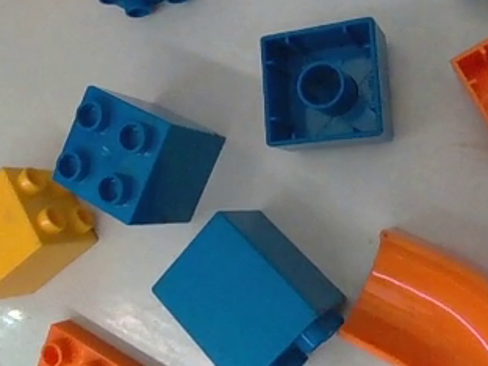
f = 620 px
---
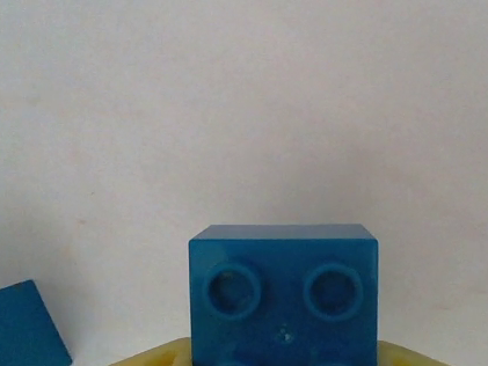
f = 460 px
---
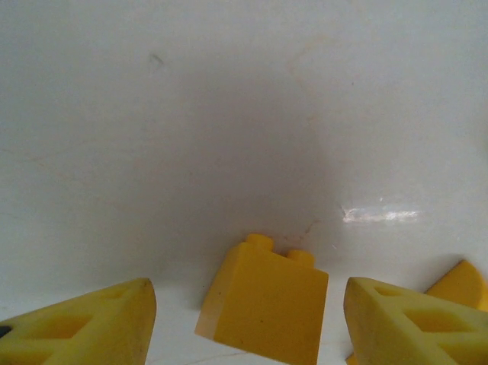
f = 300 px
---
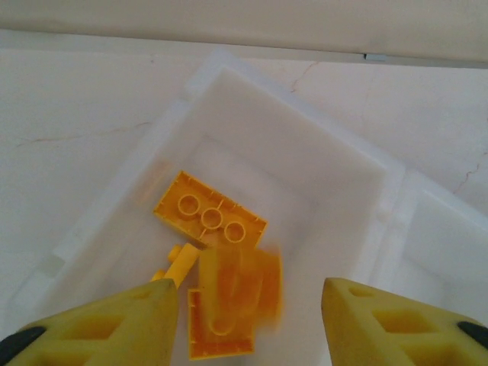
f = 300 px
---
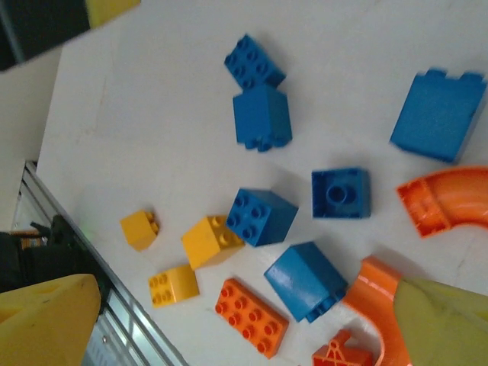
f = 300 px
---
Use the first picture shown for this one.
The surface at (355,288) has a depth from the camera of 18.6 centimetres.
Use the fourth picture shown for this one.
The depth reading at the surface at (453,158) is 27.3 centimetres.
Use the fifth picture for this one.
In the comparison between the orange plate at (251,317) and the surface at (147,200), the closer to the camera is the orange plate at (251,317).
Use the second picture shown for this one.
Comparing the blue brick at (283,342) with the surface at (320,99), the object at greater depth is the surface at (320,99).
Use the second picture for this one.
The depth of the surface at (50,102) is 15.4 centimetres.
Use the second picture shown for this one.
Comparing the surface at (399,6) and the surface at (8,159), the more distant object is the surface at (8,159).
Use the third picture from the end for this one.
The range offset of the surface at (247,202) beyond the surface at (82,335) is 4.1 centimetres.
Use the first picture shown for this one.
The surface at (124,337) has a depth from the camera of 21.5 centimetres.
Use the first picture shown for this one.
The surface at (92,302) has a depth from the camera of 22.1 centimetres.
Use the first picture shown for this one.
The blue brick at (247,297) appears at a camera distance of 16.5 centimetres.
